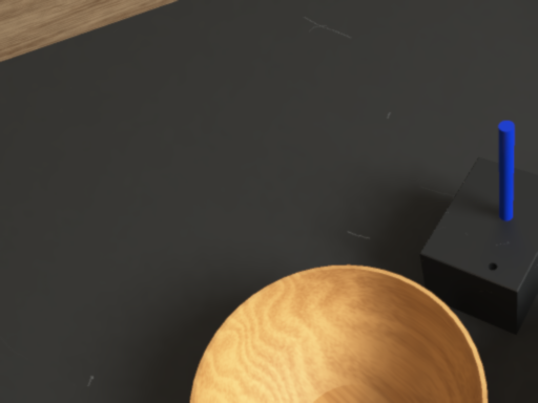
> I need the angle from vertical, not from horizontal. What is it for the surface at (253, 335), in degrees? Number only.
17
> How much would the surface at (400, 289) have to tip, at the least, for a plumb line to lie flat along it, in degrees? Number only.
4
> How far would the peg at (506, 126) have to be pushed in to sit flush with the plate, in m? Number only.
0.064
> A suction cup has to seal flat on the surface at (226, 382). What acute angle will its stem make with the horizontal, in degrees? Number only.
20
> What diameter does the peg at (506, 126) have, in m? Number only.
0.006
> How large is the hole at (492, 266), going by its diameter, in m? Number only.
0.004
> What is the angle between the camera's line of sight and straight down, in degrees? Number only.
41
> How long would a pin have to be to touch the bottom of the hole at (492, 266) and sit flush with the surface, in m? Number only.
0.005
